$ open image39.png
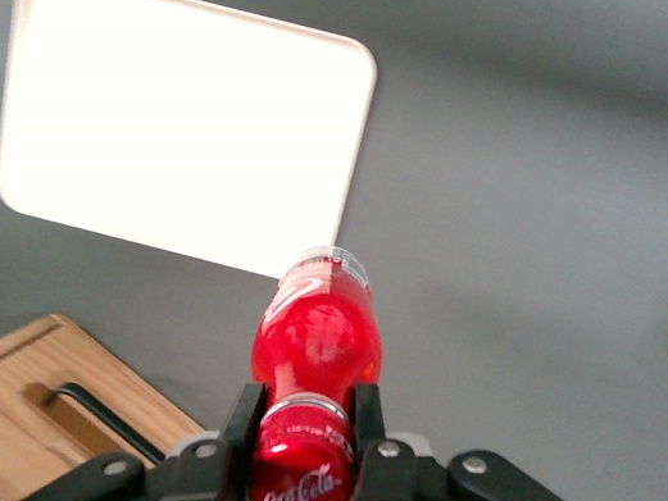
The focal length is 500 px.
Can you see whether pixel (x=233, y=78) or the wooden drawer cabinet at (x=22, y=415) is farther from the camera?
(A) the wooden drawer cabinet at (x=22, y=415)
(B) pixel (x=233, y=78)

(B)

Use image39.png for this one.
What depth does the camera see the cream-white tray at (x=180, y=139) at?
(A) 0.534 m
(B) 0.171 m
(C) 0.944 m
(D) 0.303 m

(A)

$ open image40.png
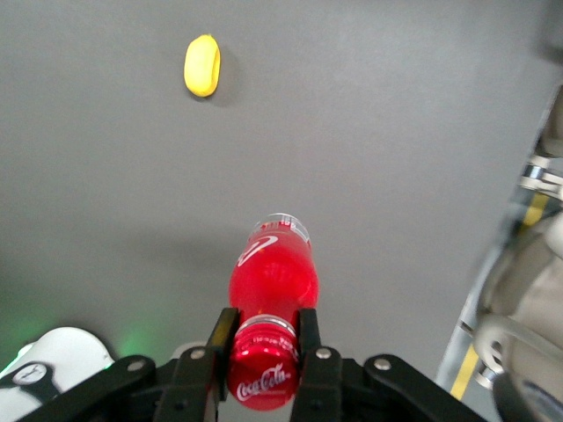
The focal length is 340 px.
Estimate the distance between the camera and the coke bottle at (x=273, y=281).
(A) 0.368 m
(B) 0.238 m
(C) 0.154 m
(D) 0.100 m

(C)

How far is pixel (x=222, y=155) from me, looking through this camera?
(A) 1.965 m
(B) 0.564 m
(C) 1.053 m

(B)

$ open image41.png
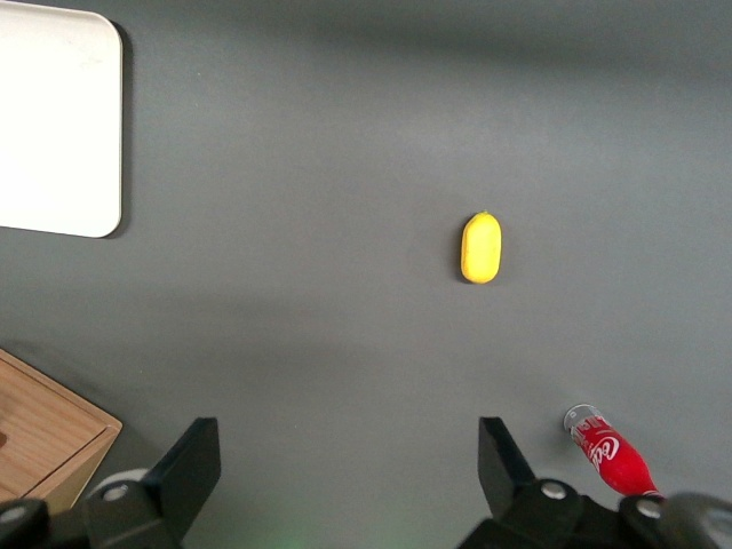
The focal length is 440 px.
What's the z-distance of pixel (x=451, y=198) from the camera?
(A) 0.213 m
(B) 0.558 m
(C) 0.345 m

(B)

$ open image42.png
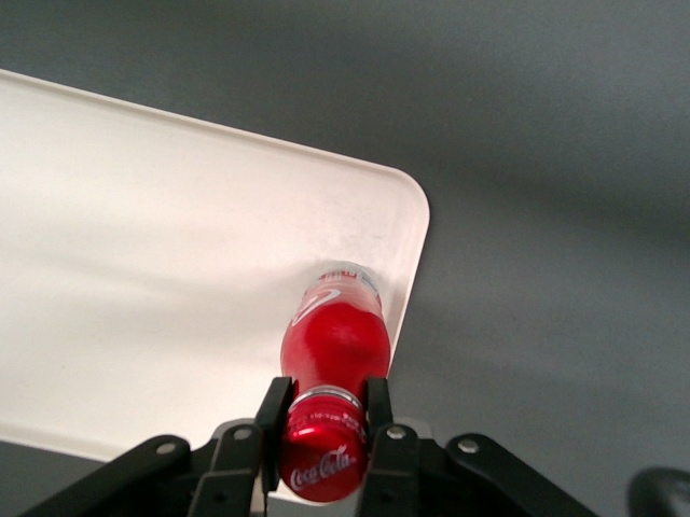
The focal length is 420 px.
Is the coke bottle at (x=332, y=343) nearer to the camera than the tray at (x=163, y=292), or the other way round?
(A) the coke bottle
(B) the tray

(A)

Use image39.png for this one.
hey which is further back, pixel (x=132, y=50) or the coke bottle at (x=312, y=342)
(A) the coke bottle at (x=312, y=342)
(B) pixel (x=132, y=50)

(B)

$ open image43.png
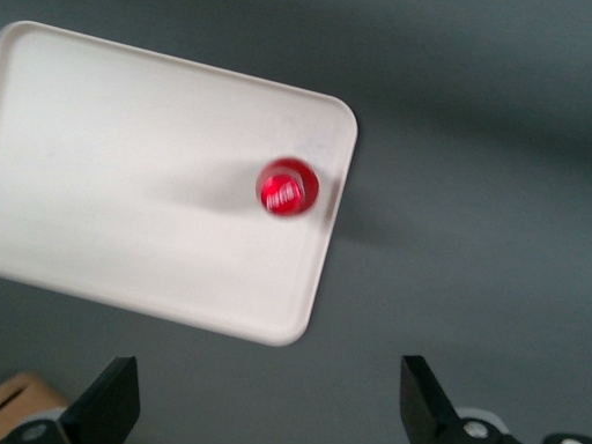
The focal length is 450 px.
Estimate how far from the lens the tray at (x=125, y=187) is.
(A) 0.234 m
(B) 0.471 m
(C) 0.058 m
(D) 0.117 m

(B)

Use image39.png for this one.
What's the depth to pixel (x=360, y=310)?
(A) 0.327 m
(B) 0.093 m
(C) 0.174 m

(C)

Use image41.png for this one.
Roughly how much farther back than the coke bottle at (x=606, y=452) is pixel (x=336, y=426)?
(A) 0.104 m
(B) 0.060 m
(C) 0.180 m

(A)

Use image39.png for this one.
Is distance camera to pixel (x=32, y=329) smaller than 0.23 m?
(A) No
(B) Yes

(A)

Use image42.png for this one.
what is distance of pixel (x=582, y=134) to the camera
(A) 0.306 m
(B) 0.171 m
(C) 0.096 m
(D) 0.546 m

(A)

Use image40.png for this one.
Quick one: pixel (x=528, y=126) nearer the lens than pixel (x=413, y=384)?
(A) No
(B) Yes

(A)

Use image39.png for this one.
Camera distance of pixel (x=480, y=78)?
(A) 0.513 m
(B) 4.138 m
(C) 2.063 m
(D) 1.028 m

(A)

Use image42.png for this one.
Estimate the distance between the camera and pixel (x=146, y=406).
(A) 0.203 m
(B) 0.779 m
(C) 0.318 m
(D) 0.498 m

(C)

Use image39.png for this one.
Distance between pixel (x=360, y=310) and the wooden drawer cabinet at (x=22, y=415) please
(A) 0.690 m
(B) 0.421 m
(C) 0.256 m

(B)

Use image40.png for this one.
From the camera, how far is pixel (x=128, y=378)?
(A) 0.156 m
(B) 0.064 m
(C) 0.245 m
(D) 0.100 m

(D)

